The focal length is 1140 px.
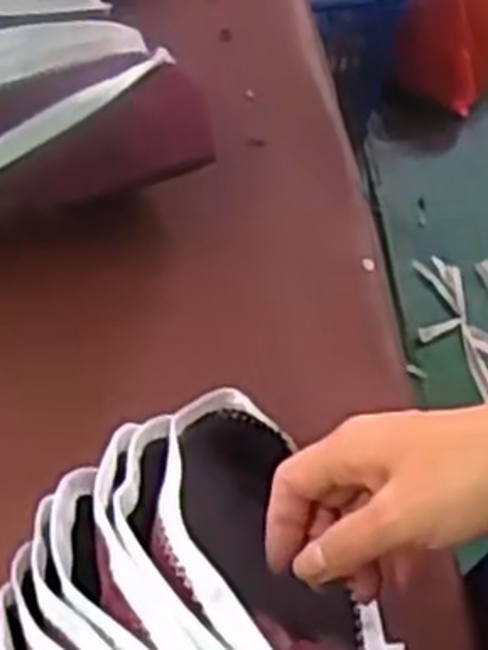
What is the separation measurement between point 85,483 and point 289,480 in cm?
10.6

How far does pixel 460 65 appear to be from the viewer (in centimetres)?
180.0

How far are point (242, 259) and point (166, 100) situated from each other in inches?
4.82

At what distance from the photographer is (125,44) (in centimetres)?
67.2

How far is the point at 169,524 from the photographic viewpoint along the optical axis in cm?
48.8

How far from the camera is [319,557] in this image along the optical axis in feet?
1.695

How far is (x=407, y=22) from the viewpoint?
5.579 feet

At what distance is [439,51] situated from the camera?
5.783 ft

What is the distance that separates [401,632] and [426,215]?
118.2 cm

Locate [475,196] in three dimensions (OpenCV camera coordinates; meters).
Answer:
(0.352, -0.197, 1.758)

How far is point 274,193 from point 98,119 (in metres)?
0.151

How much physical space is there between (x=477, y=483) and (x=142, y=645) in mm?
149

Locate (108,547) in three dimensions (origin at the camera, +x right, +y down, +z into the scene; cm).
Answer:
(-5.8, 9.5, 48.5)

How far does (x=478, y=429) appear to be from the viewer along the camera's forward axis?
19.20 inches

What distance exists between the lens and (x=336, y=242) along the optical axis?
0.757 metres

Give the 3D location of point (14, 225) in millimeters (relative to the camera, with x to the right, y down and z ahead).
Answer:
(-135, -59, 658)

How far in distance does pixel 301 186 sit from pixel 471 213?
1028 millimetres

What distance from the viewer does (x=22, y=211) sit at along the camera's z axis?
64.4cm
